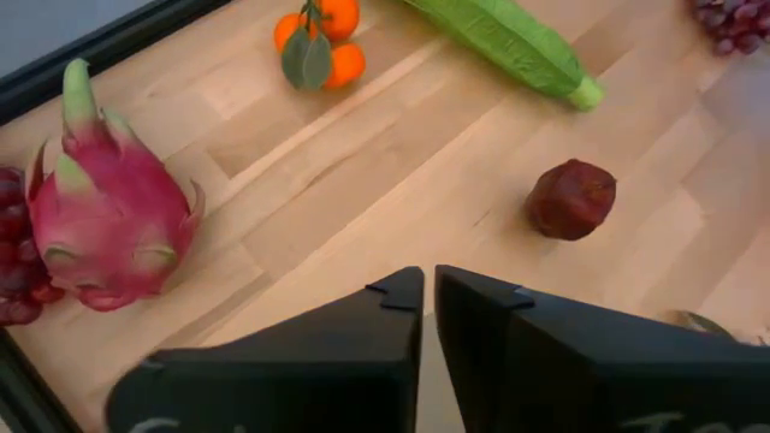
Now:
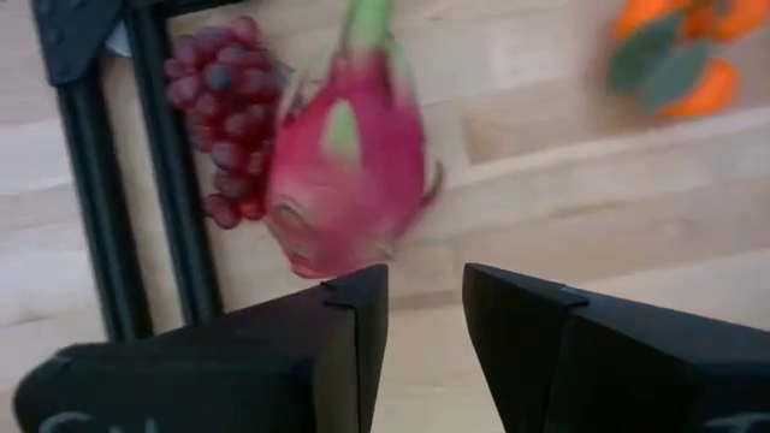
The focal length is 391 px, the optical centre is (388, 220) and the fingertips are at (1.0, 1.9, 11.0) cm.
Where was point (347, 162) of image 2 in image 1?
[85, 194]
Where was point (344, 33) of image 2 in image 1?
[64, 120]
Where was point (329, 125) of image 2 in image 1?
[56, 175]
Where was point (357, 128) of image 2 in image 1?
[81, 167]
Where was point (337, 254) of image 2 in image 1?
[120, 272]
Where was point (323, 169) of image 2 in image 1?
[68, 207]
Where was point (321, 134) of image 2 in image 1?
[52, 182]
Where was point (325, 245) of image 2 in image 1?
[105, 269]
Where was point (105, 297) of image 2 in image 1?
out of view
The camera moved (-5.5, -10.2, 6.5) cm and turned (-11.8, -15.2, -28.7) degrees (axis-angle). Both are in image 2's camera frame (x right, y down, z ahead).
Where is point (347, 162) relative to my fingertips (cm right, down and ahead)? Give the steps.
Same point in image 1: (85, 194)
Lens distortion: small
With the camera's turn undone = (85, 194) rotated by (11.8, 15.2, 28.7) degrees = (271, 13)
Shift in y = 13 − 162 = -149 px
Pixels from centre = 13 − 220 = -207 px
Depth = (focal length × move down − pixels from centre × move ahead) ÷ shift = (391 × (-10.2) − (-207) × 6.5) ÷ (-149) = (-3988.2 − (-1345.5)) ÷ (-149) = -2642.7 ÷ (-149) = 17.7 cm
Right of the camera = (x − centre x) × depth ÷ focal length = (347 − 388) × 17.7 ÷ 391 = -1.9 cm
Down from the camera = (y − centre y) × depth ÷ focal length = (162 − 220) × 17.7 ÷ 391 = -2.6 cm
Offset = (right, down, depth) − fingertips = (-1.9, -2.6, 17.7) − (1.0, 1.9, 11.0) = (-2.9, -4.5, 6.7) cm
Is that point where the fingertips would close? no
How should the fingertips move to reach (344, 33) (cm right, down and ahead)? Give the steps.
Same point in image 1: (64, 120)
Lens distortion: small
With the camera's turn undone = (64, 120) rotated by (11.8, 15.2, 28.7) degrees = (281, -65)
Shift in y = -65 − 33 = -98 px
Pixels from centre = -65 − 220 = -285 px
Depth = (focal length × move down − pixels from centre × move ahead) ÷ shift = (391 × (-10.2) − (-285) × 6.5) ÷ (-98) = (-3988.2 − (-1852.5)) ÷ (-98) = -2135.7 ÷ (-98) = 21.8 cm
Right of the camera ≈ -2.4 cm
Down from the camera ≈ -10.6 cm
Offset = (right, down, depth) − fingertips = (-2.4, -10.6, 21.8) − (1.0, 1.9, 11.0) = (-3.4, -12.5, 10.8) cm
Is that point where the fingertips would close? no
